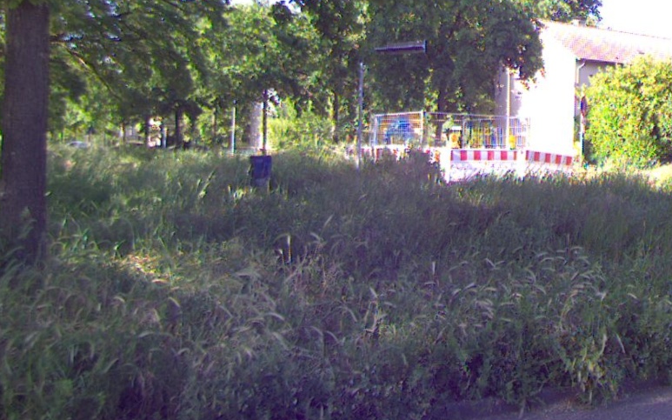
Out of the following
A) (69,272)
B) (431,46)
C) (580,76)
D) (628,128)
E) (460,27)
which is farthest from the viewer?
(580,76)

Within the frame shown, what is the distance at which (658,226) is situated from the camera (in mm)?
7756

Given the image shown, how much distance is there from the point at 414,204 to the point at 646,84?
4127 centimetres

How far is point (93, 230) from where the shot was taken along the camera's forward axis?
8433 millimetres

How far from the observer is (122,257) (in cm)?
670

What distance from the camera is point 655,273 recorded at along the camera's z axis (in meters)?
6.28

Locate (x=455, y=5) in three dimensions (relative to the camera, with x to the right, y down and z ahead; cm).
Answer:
(453, -747, 3196)

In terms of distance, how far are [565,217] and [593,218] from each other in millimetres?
382

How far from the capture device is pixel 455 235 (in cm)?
839

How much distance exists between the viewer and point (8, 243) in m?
5.93

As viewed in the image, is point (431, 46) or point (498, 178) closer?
point (498, 178)

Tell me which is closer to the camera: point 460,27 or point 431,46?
point 460,27

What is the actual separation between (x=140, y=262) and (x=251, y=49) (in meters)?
36.3

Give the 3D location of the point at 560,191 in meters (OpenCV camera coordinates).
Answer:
(2.32, -0.17, 8.66)

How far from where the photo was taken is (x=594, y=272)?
678cm

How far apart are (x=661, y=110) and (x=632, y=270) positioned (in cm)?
4219

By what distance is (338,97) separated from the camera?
128 ft

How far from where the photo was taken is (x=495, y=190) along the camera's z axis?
9.09 meters

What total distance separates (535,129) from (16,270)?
56.3 meters

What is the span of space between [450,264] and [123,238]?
2879 millimetres

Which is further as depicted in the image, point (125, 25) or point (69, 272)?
point (125, 25)

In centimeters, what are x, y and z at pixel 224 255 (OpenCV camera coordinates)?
(-81, 32, 678)

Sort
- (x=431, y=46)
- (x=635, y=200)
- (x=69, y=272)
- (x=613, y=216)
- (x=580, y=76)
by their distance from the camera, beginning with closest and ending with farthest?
(x=69, y=272), (x=613, y=216), (x=635, y=200), (x=431, y=46), (x=580, y=76)
